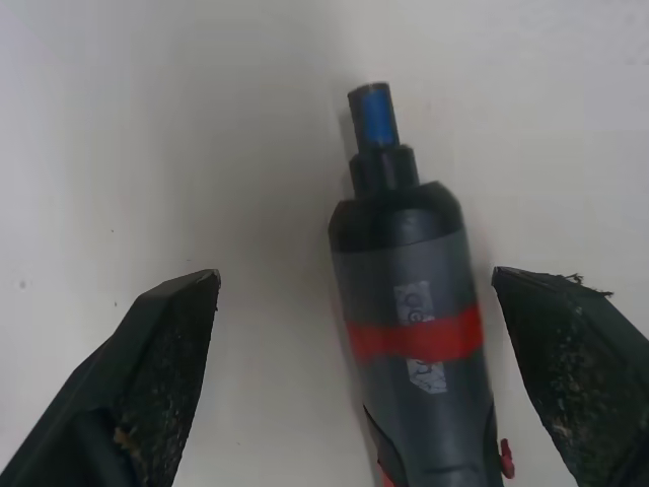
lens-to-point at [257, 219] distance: 11 cm
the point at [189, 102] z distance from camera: 11 cm
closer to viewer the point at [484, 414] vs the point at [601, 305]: the point at [601, 305]
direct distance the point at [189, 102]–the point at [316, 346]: 8 cm
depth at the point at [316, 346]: 11 cm
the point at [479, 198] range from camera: 11 cm
